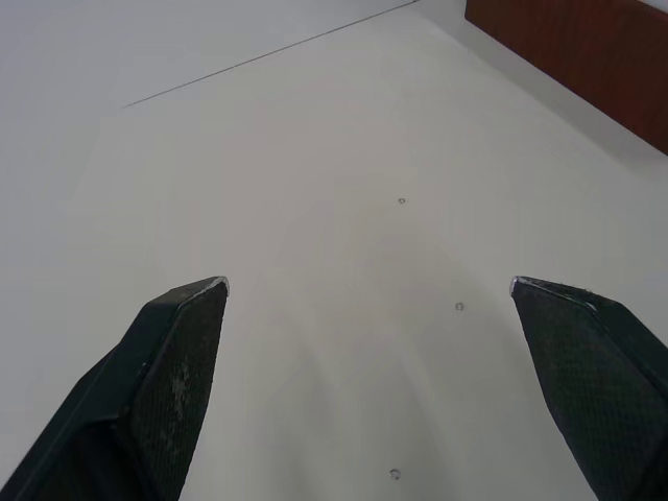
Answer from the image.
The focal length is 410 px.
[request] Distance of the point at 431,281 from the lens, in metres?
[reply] 0.164 metres
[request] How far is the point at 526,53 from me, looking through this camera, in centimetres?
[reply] 24.7 centimetres
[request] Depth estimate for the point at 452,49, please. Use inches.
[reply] 10.4 inches
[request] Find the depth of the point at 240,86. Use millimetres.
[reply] 271 millimetres
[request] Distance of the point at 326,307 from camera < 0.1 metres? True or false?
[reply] false
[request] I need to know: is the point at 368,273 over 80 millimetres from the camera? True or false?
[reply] true
